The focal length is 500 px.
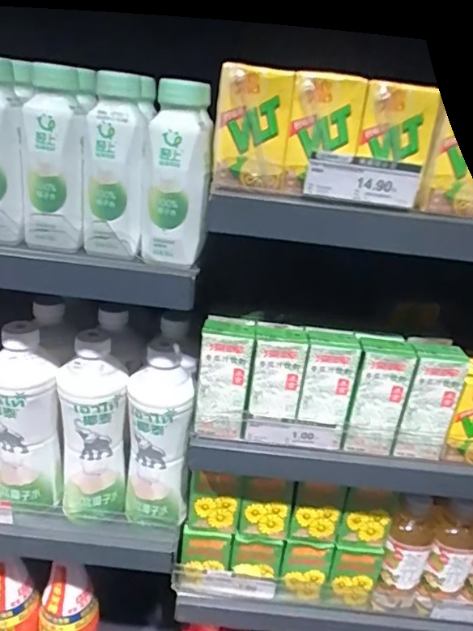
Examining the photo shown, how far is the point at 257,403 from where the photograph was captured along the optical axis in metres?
0.562

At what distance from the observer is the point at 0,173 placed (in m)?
0.456

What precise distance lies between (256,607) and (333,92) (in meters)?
0.652

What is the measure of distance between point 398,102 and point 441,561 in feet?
1.885

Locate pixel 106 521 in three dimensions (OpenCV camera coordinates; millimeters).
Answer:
(-166, 263, 636)

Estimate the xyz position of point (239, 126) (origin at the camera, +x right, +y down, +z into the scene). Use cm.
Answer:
(0.3, -17.7, 46.9)

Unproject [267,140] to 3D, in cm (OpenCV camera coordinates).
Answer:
(3.0, -16.7, 47.8)

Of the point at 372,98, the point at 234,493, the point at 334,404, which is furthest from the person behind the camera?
the point at 234,493

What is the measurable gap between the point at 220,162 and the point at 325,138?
102 millimetres

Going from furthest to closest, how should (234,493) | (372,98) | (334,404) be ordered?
1. (234,493)
2. (334,404)
3. (372,98)

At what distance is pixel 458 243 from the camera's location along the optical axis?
1.608 feet

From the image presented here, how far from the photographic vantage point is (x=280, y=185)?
1.584 ft

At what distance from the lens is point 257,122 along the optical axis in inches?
18.38

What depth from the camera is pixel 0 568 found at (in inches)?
28.10

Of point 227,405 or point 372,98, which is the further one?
point 227,405

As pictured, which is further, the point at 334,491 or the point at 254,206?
the point at 334,491

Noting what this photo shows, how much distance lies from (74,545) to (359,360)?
1.398 ft

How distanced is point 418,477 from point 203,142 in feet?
1.463

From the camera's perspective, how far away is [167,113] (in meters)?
0.476

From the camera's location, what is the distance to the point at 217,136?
1.561ft

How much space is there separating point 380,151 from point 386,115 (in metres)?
0.032

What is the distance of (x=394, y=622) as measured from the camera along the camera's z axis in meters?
0.699
